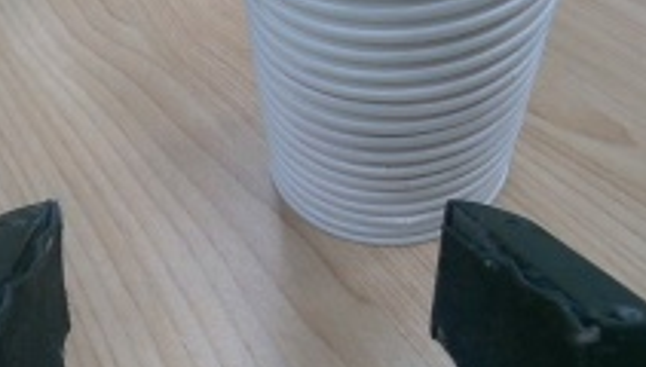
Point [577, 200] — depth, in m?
0.204 m
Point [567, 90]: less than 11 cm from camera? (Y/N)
N
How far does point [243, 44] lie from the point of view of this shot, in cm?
25.5 cm
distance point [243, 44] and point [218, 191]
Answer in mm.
70 mm
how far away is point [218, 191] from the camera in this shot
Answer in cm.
21.2 cm
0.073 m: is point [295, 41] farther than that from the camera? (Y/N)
Y
